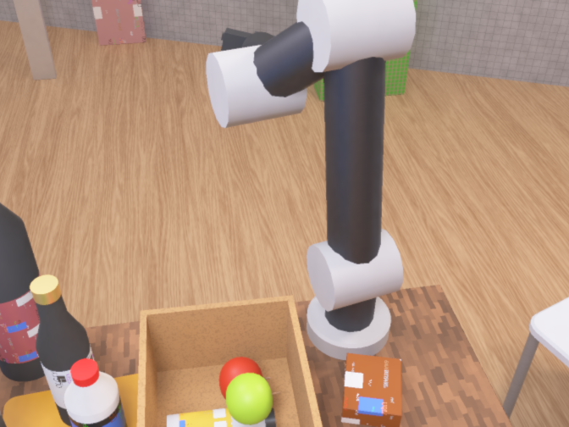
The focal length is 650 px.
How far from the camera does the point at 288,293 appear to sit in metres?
2.23

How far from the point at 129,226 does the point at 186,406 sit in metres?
1.72

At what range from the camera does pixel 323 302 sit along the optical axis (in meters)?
0.89

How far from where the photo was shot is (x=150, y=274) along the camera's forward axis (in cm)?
229.6

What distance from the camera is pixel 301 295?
2.22m

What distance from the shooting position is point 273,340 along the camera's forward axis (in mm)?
895

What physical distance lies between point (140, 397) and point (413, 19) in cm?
51.7

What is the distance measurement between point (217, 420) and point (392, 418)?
0.730 feet

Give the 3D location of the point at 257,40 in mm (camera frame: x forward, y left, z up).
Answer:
(887, 37, 238)

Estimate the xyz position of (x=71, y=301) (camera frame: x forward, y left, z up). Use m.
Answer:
(2.189, 0.726, -0.299)

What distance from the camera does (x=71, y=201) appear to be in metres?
2.62

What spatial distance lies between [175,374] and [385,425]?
29.3cm

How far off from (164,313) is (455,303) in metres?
1.56

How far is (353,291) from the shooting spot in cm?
84.8

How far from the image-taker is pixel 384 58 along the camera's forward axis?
0.73 meters

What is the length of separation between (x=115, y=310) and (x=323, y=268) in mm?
1465

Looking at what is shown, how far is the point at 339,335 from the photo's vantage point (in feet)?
3.00

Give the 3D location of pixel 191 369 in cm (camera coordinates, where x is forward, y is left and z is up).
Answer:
(90.4, 13.0, -21.9)
